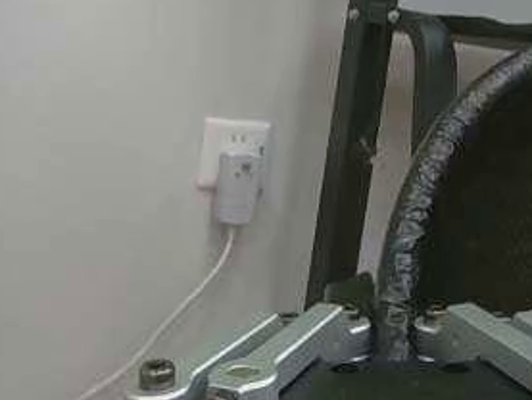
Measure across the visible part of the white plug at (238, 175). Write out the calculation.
Real size ≈ 8.6 cm
Opposite edges: (233, 223), (242, 150)
Apparent size = √((242 − 233)² + (223 − 150)²) = 74 px
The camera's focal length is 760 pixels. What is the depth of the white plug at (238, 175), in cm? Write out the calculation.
Distance = focal length × real size ÷ apparent size = 760 × 8.6 ÷ 74 = 88.3 cm
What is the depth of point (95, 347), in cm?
87.2
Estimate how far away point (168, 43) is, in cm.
85.5
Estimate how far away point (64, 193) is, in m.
0.827
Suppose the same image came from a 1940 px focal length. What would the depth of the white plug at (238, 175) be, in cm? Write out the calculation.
Distance = focal length × real size ÷ apparent size = 1940 × 8.6 ÷ 74 = 225.5 cm
